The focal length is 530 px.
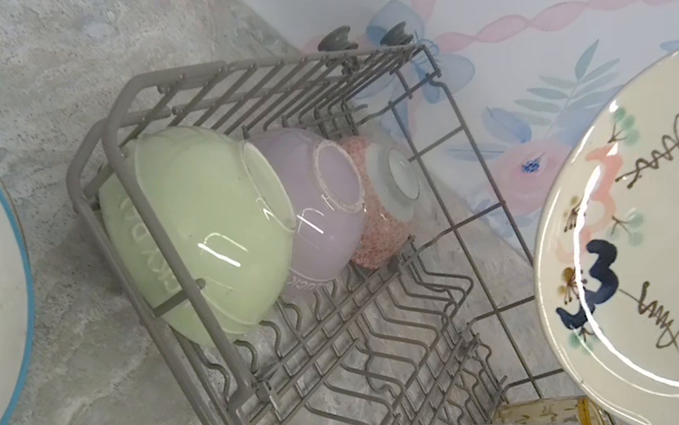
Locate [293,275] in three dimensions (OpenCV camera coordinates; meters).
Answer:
(-0.032, 0.041, 0.355)

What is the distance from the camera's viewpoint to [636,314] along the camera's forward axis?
0.977 ft

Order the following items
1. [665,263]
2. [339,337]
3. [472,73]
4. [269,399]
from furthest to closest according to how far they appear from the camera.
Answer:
[472,73] → [339,337] → [269,399] → [665,263]

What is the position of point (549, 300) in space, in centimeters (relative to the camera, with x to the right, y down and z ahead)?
(11.1, 4.6, 29.1)

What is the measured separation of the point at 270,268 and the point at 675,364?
8.92 inches

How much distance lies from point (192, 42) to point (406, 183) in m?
0.20

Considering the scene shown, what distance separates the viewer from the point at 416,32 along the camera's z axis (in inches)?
23.86

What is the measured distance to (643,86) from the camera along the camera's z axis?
0.899 ft

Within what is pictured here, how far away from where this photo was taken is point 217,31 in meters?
0.47

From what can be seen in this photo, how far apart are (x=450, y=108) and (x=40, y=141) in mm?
499

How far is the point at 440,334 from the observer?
53.6 cm

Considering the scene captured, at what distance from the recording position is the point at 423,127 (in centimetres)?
70.4

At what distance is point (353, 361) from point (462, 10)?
362 millimetres

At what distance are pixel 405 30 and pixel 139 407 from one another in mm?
464

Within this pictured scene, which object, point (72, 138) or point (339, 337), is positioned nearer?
point (72, 138)

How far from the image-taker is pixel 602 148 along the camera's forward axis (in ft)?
0.92

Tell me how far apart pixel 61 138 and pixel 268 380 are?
185 mm

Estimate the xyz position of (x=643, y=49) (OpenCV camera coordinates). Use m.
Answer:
(0.331, -0.159, 0.651)

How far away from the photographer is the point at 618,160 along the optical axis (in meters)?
0.28

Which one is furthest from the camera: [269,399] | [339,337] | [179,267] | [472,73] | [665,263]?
[472,73]

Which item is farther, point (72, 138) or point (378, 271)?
point (378, 271)

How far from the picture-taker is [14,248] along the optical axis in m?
0.22
